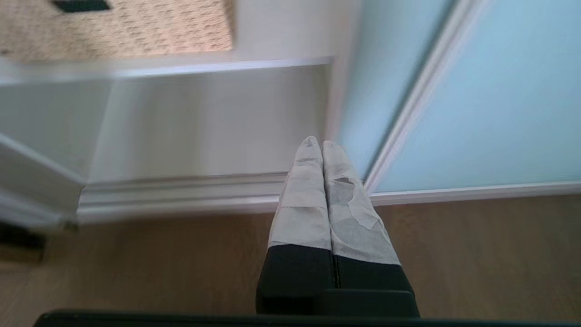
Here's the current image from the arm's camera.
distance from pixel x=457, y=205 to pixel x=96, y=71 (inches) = 39
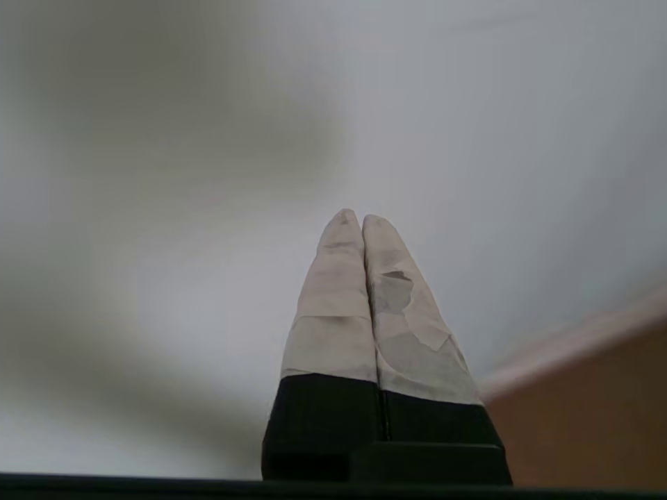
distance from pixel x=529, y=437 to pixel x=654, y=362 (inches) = 15
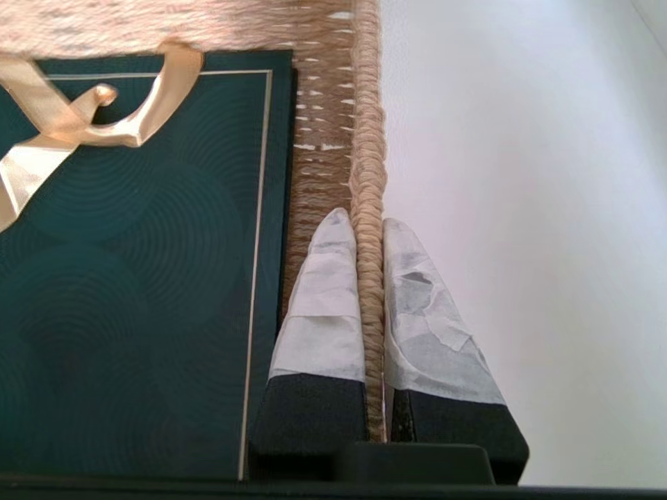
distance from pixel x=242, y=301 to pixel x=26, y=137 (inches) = 6
